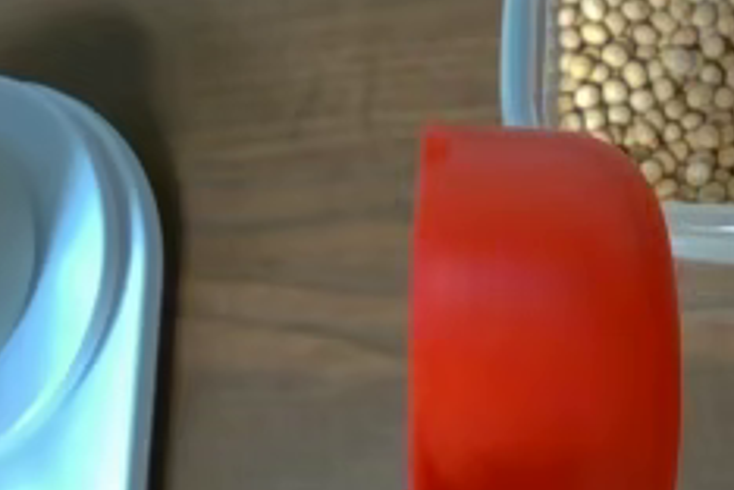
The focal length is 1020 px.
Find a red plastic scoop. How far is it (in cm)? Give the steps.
Location: (544, 328)
Edge pixels: (408, 371), (678, 376)
Span in pixels = √((678 − 408)² + (376 − 371)²) = 270 px
True span ≈ 3.0 cm
Depth = focal length × true span ÷ span in pixels = 1020 × 3.0 ÷ 270 = 11.3 cm
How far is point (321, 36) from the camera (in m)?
0.36
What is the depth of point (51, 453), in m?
0.34
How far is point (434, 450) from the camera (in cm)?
10.4
